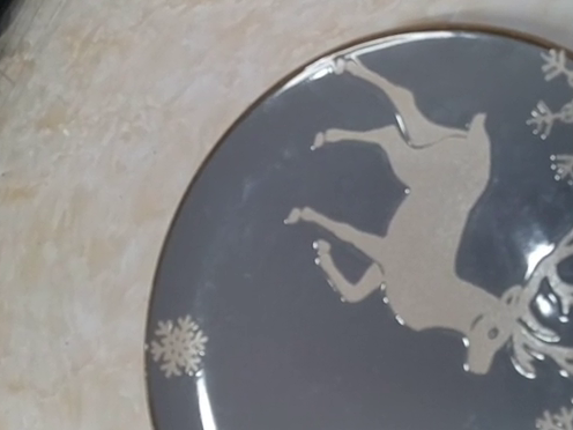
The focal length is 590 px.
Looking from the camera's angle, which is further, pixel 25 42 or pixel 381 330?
pixel 25 42

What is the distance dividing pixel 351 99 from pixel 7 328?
0.871 feet

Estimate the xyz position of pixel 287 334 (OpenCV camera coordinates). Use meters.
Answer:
(0.000, 0.045, 0.221)

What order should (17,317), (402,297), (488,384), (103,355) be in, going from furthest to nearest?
(17,317), (103,355), (402,297), (488,384)

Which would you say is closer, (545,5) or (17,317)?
(545,5)

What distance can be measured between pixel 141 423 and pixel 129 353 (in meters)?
0.035

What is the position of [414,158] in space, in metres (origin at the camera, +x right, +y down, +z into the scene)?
(0.046, -0.020, 0.209)

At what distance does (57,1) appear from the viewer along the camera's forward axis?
0.440m

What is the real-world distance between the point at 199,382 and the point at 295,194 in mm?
84

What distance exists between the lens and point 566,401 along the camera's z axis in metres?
0.158

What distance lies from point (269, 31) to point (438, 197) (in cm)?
13.6

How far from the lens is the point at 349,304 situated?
0.694 ft

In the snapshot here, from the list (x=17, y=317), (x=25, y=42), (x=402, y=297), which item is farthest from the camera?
(x=25, y=42)

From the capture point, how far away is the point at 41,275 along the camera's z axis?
0.343 metres

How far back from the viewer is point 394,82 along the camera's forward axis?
0.215 m

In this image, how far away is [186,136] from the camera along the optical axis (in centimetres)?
30.0

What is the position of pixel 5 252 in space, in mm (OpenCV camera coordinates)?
(-190, 26, 376)

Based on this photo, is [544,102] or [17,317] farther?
[17,317]

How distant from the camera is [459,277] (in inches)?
7.51

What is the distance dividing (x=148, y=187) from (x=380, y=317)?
6.12 inches

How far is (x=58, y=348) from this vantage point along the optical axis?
315 millimetres

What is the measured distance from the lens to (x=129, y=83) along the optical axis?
34.4cm
